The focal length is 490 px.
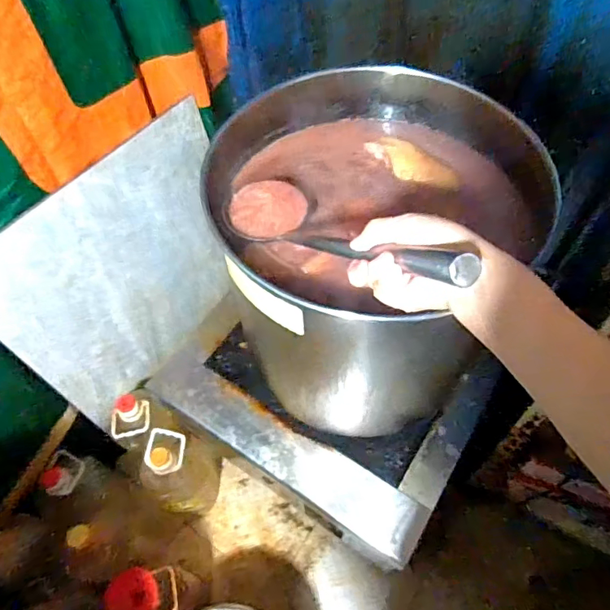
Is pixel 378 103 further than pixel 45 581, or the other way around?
pixel 45 581

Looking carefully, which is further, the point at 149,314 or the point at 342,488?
the point at 149,314

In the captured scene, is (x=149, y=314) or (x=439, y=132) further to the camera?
(x=149, y=314)

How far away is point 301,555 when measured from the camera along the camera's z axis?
1334 millimetres

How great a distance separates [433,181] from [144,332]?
2.831 ft

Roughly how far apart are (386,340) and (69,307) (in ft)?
2.300

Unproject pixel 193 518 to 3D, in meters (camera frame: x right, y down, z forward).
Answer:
(-0.313, 0.597, 1.384)

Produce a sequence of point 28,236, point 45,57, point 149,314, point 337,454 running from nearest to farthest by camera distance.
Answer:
point 45,57
point 28,236
point 337,454
point 149,314

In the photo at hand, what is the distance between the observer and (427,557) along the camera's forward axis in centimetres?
134.2

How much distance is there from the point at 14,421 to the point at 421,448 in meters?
0.884

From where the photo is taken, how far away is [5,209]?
875 millimetres

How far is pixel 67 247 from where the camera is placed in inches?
39.80

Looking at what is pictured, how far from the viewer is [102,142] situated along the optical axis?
3.202 feet

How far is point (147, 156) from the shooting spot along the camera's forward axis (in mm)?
1069

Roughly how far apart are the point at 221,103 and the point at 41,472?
39.13 inches

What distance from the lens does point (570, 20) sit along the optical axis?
77.2 centimetres

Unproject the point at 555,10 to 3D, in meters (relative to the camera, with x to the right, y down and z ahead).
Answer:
(0.389, -0.456, 0.766)

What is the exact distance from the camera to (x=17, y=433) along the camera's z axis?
3.630ft

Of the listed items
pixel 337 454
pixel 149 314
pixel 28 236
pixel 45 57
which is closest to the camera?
pixel 45 57

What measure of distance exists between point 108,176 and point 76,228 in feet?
0.413

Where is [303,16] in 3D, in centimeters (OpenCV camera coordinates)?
(-0.2, -61.4, 105.0)

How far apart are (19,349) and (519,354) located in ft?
3.302

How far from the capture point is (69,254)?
102.5 centimetres
